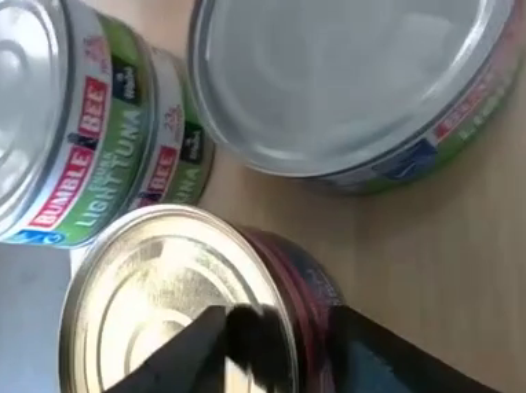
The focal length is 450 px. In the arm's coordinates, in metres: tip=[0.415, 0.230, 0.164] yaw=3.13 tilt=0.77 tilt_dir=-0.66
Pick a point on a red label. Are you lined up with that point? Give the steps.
Red label: at (304, 283)
Going straight down, the gripper lands at: (283, 329)
Error right in the picture ≈ 0.006 m
Error up in the picture ≈ 0.011 m
Picture right, in the arm's axes = (cos(yaw), sin(yaw)) = (cos(3.13), sin(3.13)) = (-1.000, 0.012)
Picture up, in the arm's axes = (-sin(yaw), cos(yaw)) = (-0.012, -1.000)
Move = error right · picture right + error up · picture up = 0.006 · (-1.000, 0.012) + 0.011 · (-0.012, -1.000) = (-0.006, -0.011) m
Target = tip + move = (0.415, 0.230) + (-0.006, -0.011) = (0.409, 0.219) m
Length of the move = √((-0.006)² + (-0.011)²) = 0.013 m
Lined up (within 0.02 m)? 0.013 < 0.02, so yes
